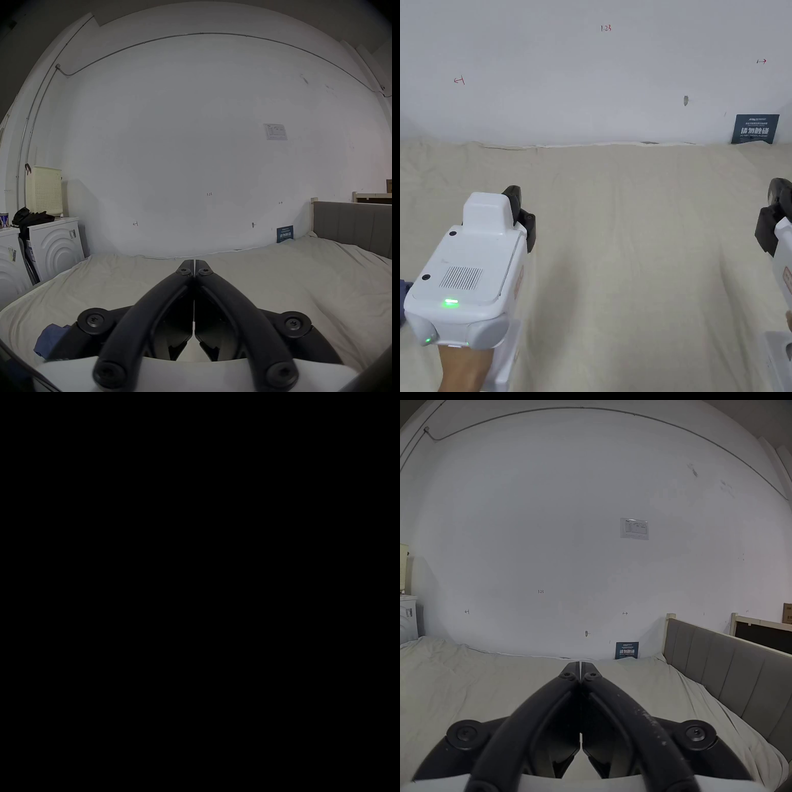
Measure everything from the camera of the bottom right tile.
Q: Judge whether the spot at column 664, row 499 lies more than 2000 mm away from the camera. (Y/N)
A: N.
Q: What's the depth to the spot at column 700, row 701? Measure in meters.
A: 0.529 m.
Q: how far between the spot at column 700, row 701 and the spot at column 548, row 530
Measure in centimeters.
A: 136.9 cm.
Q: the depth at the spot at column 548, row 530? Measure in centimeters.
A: 113.1 cm.
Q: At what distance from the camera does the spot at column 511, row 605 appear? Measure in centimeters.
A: 111.9 cm.
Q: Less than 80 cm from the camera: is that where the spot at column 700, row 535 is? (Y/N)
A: N.
